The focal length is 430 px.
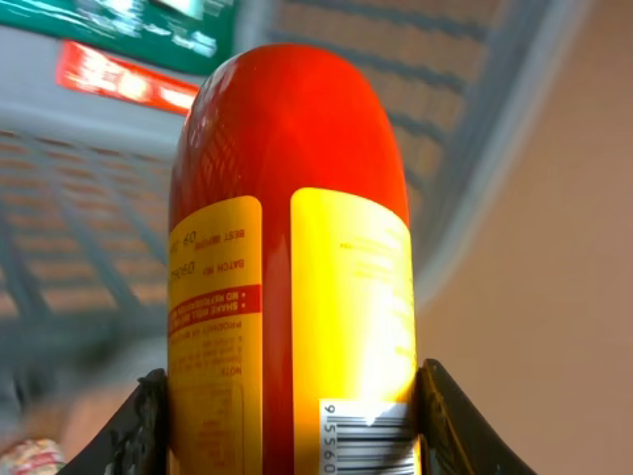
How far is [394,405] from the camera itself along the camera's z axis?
3.23 inches

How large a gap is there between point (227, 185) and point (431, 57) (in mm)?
261

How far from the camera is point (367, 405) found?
0.08 meters

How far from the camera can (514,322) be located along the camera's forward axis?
21.88 inches

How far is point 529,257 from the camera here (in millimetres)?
548

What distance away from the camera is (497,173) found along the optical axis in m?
0.29

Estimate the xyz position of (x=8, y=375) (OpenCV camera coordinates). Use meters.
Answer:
(-0.301, 0.135, 0.409)

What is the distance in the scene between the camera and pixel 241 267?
8.3 centimetres

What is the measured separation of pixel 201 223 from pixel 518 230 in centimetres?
54.9

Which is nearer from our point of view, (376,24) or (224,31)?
(376,24)

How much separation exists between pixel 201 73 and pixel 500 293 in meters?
0.45

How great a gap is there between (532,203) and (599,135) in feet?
0.35

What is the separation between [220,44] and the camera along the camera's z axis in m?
0.36

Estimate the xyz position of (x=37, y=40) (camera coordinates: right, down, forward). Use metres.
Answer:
(-0.190, -0.134, 0.286)

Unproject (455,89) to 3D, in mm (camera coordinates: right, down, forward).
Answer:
(94, -101, 291)

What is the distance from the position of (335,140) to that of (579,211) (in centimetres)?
52.4

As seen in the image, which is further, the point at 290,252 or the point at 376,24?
the point at 376,24

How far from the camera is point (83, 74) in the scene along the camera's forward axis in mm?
310

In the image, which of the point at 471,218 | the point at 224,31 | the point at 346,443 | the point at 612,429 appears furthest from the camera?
the point at 612,429

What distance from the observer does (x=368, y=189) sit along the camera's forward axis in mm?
91

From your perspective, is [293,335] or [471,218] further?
[471,218]

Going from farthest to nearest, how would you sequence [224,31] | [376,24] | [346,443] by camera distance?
[224,31], [376,24], [346,443]

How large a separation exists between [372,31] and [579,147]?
0.34 meters
